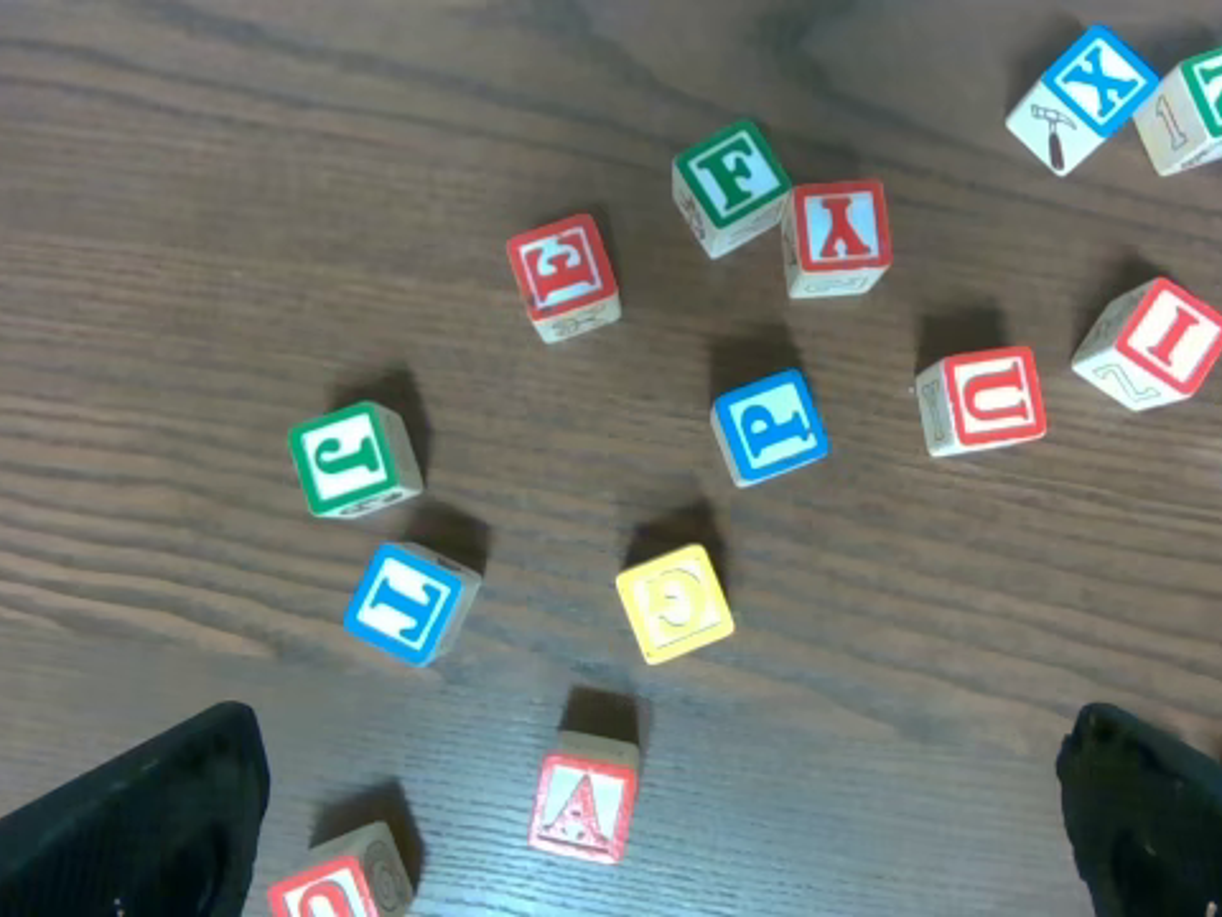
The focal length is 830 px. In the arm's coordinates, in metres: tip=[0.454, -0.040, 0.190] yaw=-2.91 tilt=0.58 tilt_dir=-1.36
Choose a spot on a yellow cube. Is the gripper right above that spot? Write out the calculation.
Yellow cube: at (668, 587)
Spot straight below the gripper: (643, 630)
Offset right in the image ≈ 0.007 m
Offset up in the image ≈ 0.014 m
Image right, in the arm's axes = (cos(yaw), sin(yaw)) = (cos(-2.91), sin(-2.91)) = (-0.973, -0.230)
Image up, in the arm's axes = (-sin(yaw), cos(yaw)) = (0.230, -0.973)
Move = offset right × image right + offset up × image up = 0.007 × (-0.973, -0.230) + 0.014 × (0.230, -0.973) = (-0.004, -0.015) m
Target = tip + move = (0.454, -0.040) + (-0.004, -0.015) = (0.450, -0.055) m
Length of the move = √((-0.004)² + (-0.015)²) = 0.016 m
Lined up (within 0.02 m)? 0.016 < 0.02, so yes
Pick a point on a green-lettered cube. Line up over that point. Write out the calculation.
Green-lettered cube: at (352, 444)
Spot straight below the gripper: (643, 630)
Offset right in the image ≈ -0.094 m
Offset up in the image ≈ 0.058 m
Image right, in the arm's axes = (cos(yaw), sin(yaw)) = (cos(-2.91), sin(-2.91)) = (-0.973, -0.230)
Image up, in the arm's axes = (-sin(yaw), cos(yaw)) = (0.230, -0.973)
Move = offset right × image right + offset up × image up = -0.094 × (-0.973, -0.230) + 0.058 × (0.230, -0.973) = (0.105, -0.035) m
Target = tip + move = (0.454, -0.040) + (0.105, -0.035) = (0.559, -0.075) m
Length of the move = √(0.105² + (-0.035)²) = 0.111 m
Lined up before moving (within 0.02 m)? 0.111 ≥ 0.02, so no
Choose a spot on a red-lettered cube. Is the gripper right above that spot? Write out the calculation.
Red-lettered cube: at (556, 253)
Spot straight below the gripper: (643, 630)
Offset right in the image ≈ -0.030 m
Offset up in the image ≈ 0.121 m
Image right, in the arm's axes = (cos(yaw), sin(yaw)) = (cos(-2.91), sin(-2.91)) = (-0.973, -0.230)
Image up, in the arm's axes = (-sin(yaw), cos(yaw)) = (0.230, -0.973)
Move = offset right × image right + offset up × image up = -0.030 × (-0.973, -0.230) + 0.121 × (0.230, -0.973) = (0.057, -0.111) m
Target = tip + move = (0.454, -0.040) + (0.057, -0.111) = (0.511, -0.151) m
Length of the move = √(0.057² + (-0.111)²) = 0.125 m
Lined up (within 0.02 m)? 0.125 ≥ 0.02, so no
